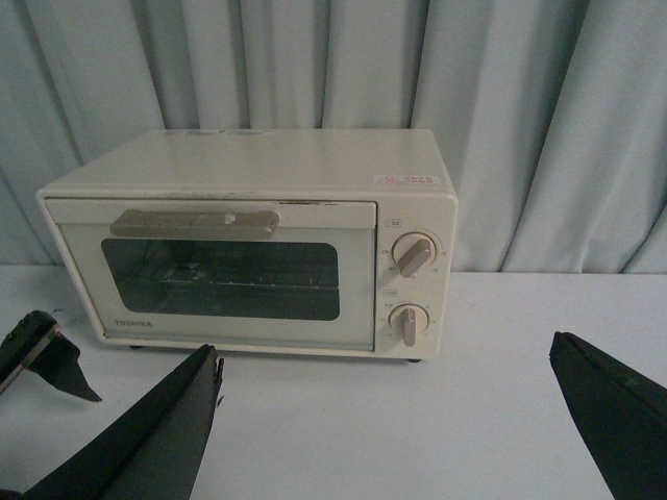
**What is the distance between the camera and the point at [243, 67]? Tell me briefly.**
About 47.5 cm.

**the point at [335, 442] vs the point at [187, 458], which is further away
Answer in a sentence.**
The point at [335, 442] sits farther back.

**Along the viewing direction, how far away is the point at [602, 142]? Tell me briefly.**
About 47.0 cm.

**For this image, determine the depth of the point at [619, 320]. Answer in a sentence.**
That's 50.8 cm.

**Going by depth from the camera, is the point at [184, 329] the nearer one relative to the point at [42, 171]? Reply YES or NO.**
YES

